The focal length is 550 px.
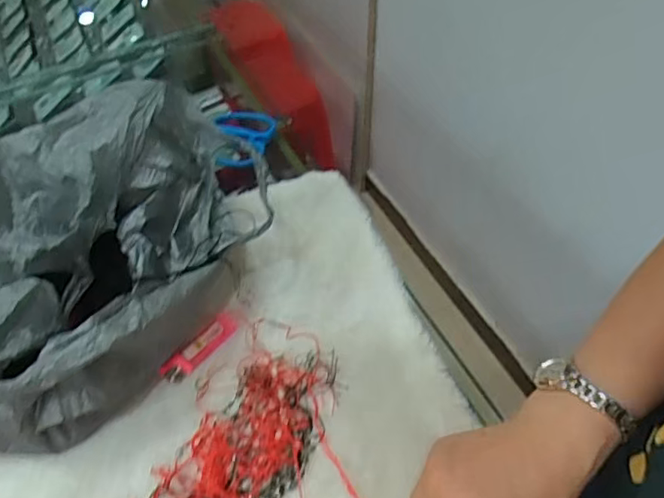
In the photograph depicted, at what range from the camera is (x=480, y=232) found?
138.9 cm

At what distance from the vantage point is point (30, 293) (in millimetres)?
375

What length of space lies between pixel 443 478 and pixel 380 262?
239mm

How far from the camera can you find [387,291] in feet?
1.723

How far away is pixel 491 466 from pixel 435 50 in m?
1.110

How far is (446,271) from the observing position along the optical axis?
1565mm

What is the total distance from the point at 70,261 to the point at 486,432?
34.4cm

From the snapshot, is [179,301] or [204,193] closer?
[179,301]

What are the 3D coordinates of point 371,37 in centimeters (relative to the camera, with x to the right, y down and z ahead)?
(9.6, -51.9, 135.8)

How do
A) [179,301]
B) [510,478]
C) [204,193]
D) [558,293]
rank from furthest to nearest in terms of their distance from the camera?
[558,293]
[204,193]
[179,301]
[510,478]

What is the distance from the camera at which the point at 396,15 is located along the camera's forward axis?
119.3cm

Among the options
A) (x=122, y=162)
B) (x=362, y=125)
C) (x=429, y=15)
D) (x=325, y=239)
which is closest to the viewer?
(x=122, y=162)

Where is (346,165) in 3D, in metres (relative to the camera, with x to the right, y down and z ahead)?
(0.046, -0.277, 1.825)

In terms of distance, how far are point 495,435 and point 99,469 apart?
11.86 inches

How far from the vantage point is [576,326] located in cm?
137.4

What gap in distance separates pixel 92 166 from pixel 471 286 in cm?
118.3

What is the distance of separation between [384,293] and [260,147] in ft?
0.871

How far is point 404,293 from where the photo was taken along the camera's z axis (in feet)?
1.719

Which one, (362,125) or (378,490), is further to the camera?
(362,125)

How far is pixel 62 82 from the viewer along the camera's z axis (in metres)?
0.763

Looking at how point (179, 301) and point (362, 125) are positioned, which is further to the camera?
point (362, 125)

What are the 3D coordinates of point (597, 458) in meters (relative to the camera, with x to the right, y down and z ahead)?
(0.154, 0.122, 0.332)

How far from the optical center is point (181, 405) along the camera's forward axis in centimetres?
45.9
